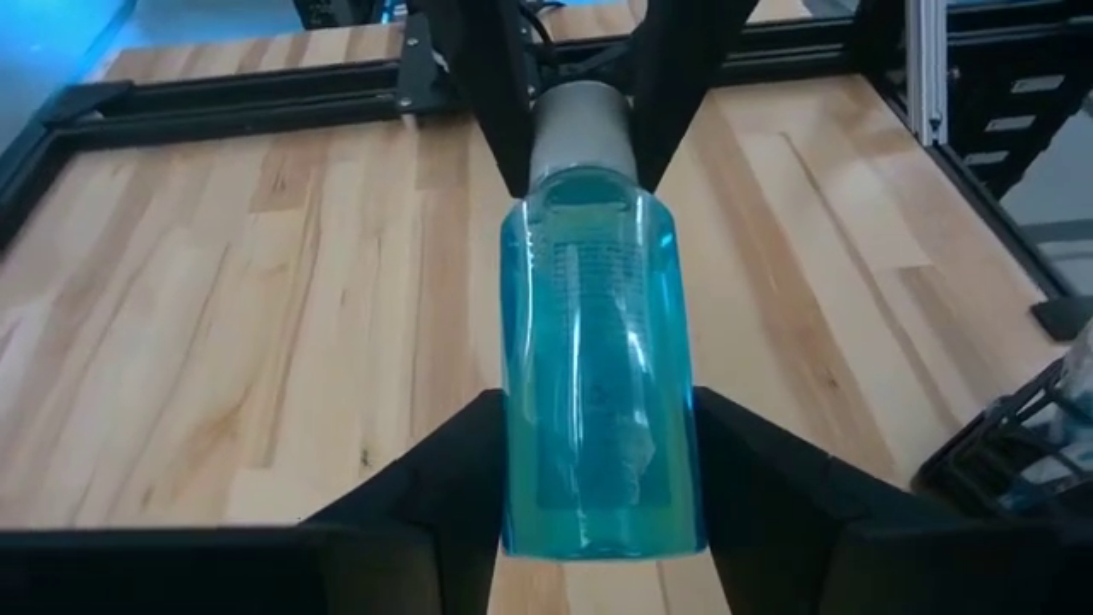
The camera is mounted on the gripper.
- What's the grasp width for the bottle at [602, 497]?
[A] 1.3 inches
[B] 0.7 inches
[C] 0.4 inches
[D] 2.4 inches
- A
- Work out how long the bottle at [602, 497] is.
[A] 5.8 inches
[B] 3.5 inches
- B
